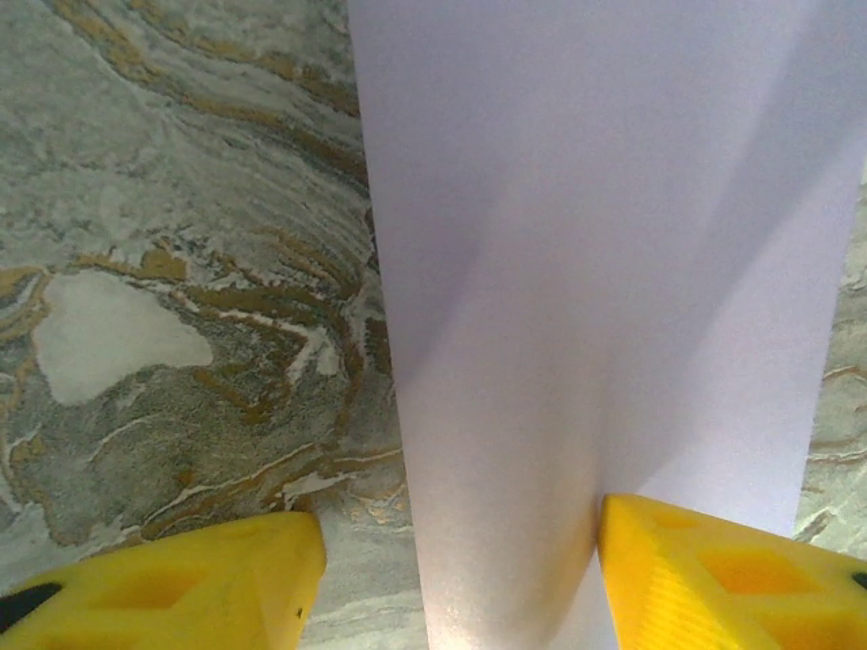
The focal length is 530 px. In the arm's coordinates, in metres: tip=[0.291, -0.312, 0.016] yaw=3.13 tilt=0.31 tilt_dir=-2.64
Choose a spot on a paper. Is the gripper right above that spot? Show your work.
Paper: pixel (583, 271)
Where the gripper would land: (443, 517)
Offset right in the picture: about 0.022 m
Offset up in the picture: about 0.044 m
Picture right, in the arm's axes = (cos(yaw), sin(yaw)) = (cos(3.13), sin(3.13)) = (-1.000, 0.012)
Picture up, in the arm's axes = (-sin(yaw), cos(yaw)) = (-0.012, -1.000)
Move = offset right * picture right + offset up * picture up = 0.022 * (-1.000, 0.012) + 0.044 * (-0.012, -1.000) = (-0.023, -0.044) m
Goal = tip + move = (0.291, -0.312) + (-0.023, -0.044) = (0.268, -0.356) m
Length of the move = sqrt((-0.023)^2 + (-0.044)^2) = 0.050 m
Lined up (within 0.02 m)? 0.050 >= 0.02, so no
